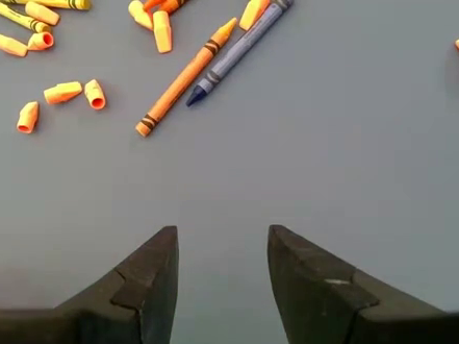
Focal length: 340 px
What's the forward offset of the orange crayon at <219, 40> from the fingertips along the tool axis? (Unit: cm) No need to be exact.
13
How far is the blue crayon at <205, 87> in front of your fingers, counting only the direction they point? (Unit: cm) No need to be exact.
12
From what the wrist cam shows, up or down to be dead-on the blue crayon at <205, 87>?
up
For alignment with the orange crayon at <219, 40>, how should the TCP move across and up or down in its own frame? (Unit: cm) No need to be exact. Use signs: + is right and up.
(1, 7)
